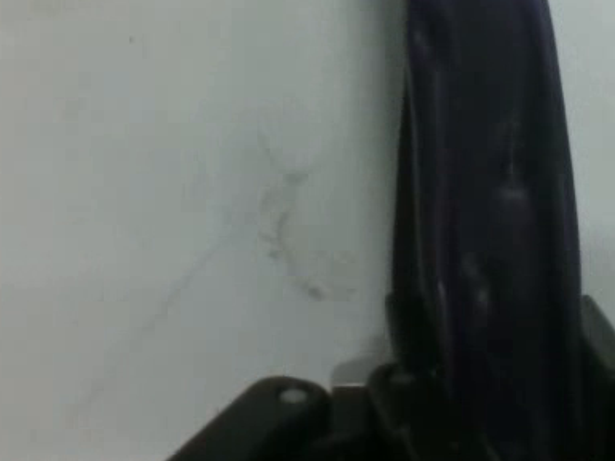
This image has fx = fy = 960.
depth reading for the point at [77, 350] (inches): 9.1
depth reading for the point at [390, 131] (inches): 8.7
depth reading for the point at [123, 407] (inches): 9.0
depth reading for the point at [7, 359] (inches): 9.2
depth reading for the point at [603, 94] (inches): 8.5
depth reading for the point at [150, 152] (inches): 9.1
